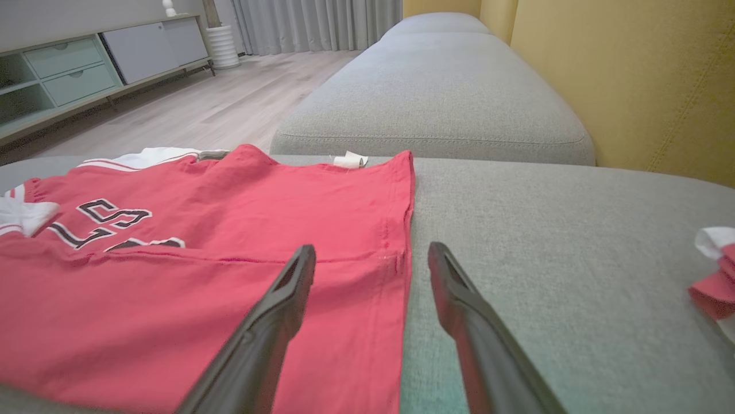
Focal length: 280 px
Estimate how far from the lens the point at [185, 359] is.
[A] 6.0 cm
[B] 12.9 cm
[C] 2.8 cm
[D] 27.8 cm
B
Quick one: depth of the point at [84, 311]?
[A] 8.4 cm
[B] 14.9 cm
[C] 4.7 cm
B
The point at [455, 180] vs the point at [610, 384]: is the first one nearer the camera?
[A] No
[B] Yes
A
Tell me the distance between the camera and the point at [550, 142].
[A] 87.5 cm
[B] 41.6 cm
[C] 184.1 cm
B
